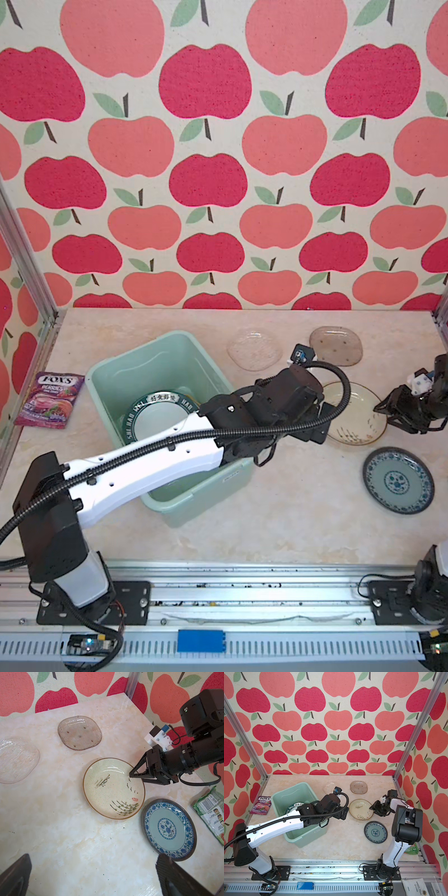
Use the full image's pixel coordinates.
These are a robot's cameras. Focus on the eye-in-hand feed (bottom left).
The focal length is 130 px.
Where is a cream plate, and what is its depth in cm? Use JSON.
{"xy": [112, 788], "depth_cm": 39.5}
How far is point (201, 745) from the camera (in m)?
0.251
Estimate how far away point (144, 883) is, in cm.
30.1
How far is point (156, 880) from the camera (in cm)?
30.7
